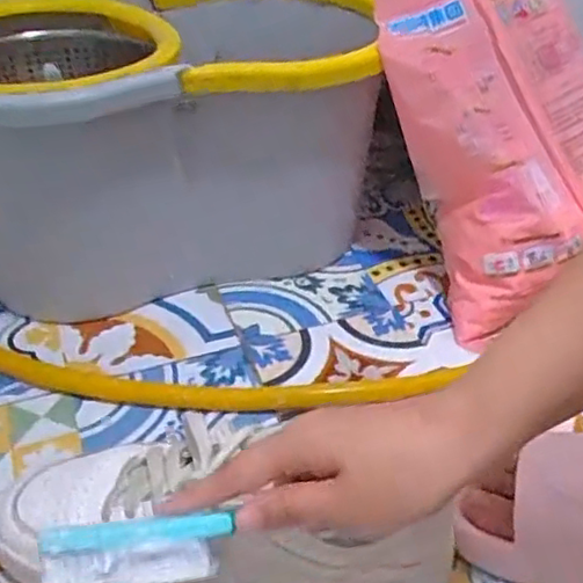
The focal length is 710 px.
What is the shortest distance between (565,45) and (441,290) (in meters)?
0.266

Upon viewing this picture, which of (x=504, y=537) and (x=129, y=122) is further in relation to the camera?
(x=129, y=122)

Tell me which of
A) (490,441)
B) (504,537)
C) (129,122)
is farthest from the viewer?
(129,122)

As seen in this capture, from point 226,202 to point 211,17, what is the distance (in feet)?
0.642

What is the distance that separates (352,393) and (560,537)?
0.601 ft

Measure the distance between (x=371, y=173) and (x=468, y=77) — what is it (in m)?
0.264

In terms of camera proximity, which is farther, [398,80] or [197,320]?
[197,320]

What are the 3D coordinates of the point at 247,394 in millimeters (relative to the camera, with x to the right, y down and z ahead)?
(-35, 82, 567)

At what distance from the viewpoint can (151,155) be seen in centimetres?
59.6

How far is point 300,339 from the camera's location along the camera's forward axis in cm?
63.9

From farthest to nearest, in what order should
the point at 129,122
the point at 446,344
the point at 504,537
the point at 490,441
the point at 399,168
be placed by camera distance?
1. the point at 399,168
2. the point at 446,344
3. the point at 129,122
4. the point at 504,537
5. the point at 490,441

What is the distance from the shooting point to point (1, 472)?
0.534m

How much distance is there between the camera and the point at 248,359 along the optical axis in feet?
2.034

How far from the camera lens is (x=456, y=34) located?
24.61 inches

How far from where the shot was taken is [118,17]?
0.653 m

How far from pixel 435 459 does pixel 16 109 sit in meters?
0.376

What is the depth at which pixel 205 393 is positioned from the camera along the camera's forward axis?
22.61 inches

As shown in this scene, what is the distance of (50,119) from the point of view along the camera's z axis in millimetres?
513

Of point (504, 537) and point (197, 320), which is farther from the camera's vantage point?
point (197, 320)

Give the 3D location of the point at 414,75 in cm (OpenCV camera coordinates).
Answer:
(10.2, -17.9, 58.9)

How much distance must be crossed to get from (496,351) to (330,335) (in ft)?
1.046

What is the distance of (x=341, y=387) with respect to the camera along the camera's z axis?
1.904 ft

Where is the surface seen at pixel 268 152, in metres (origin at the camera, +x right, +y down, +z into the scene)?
(-0.021, -0.126, 0.647)
